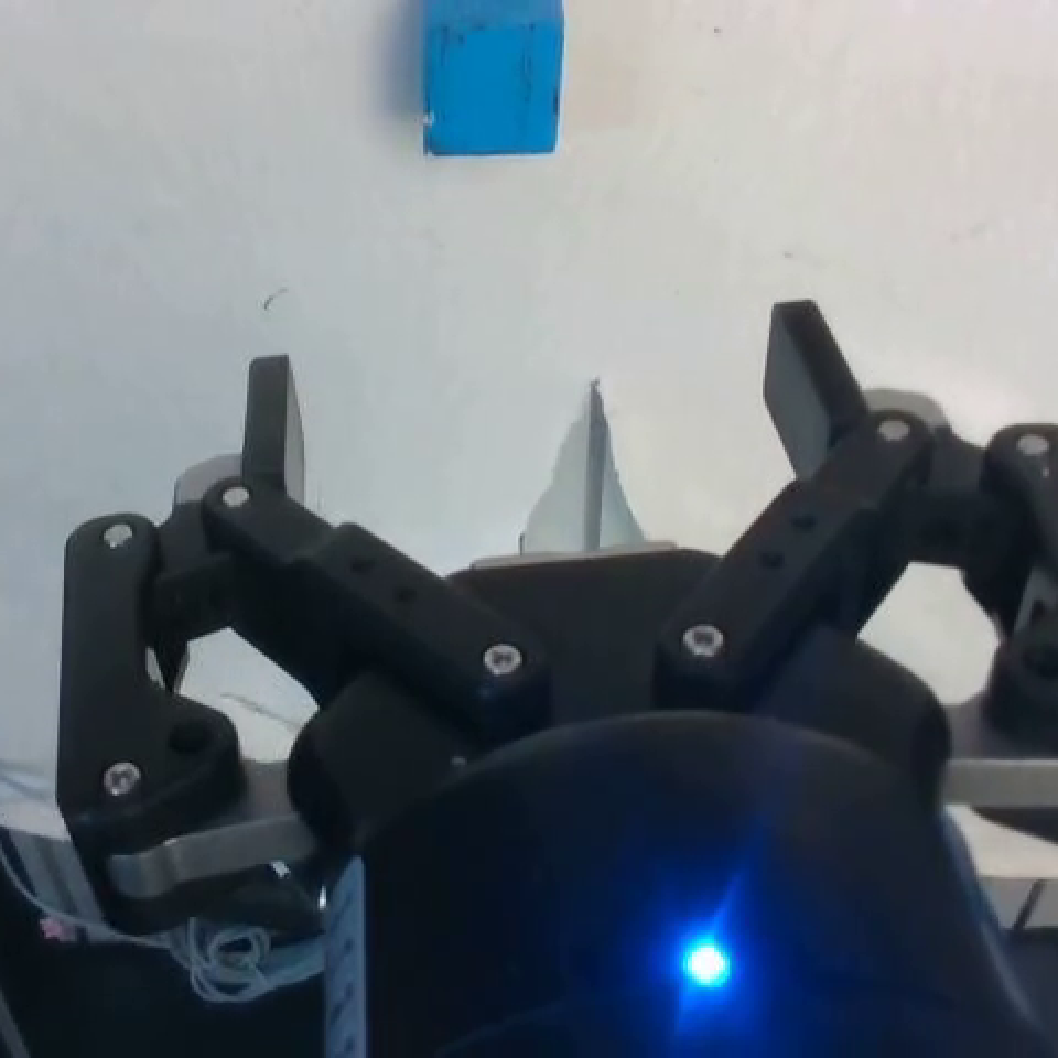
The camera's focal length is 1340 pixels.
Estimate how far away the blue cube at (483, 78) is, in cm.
46.6
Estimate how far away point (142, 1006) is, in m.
1.102
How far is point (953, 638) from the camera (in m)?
0.746
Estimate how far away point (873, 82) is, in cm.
52.0
